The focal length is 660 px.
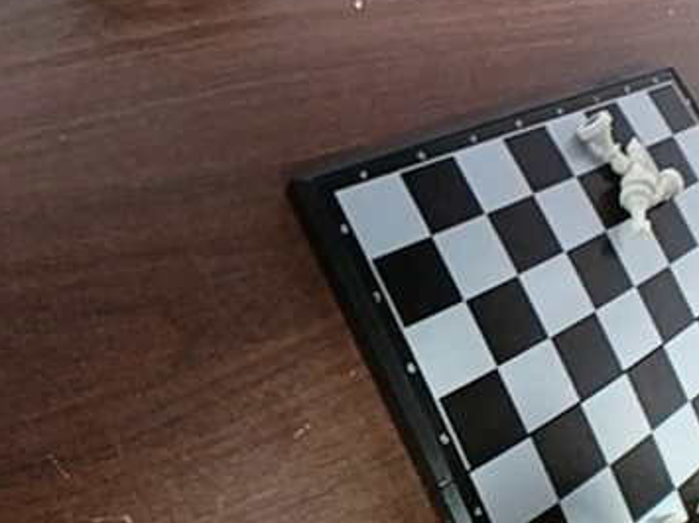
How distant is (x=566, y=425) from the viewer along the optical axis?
27.5 cm

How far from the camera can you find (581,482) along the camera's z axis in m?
0.269

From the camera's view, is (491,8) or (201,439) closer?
(201,439)

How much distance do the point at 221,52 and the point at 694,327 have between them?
28.0 centimetres

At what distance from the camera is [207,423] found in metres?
0.247

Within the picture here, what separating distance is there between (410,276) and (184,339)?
9.6 cm

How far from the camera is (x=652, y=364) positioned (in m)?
0.301

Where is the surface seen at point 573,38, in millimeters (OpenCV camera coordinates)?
(146, -139, 392)

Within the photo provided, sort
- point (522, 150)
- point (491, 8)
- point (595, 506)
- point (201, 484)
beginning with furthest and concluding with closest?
1. point (491, 8)
2. point (522, 150)
3. point (595, 506)
4. point (201, 484)

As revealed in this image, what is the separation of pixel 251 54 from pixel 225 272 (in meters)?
0.115

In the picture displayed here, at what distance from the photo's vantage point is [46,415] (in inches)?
8.98

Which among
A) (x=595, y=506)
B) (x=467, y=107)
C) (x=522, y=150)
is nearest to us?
(x=595, y=506)

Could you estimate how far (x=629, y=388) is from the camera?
292 millimetres

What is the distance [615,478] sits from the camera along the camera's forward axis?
27.4 cm

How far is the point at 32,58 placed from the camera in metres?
0.276

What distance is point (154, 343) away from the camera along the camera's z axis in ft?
0.824

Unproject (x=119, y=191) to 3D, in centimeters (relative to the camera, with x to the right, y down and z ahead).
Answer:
(-9.7, -2.9, 26.7)

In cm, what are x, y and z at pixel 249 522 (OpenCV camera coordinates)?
(-3.6, 10.0, 23.9)

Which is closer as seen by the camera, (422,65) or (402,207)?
(402,207)

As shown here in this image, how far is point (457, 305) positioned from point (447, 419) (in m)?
0.049

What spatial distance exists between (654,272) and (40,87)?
0.315 meters

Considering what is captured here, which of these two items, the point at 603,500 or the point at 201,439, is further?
the point at 603,500

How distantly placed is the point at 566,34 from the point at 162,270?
0.290 m
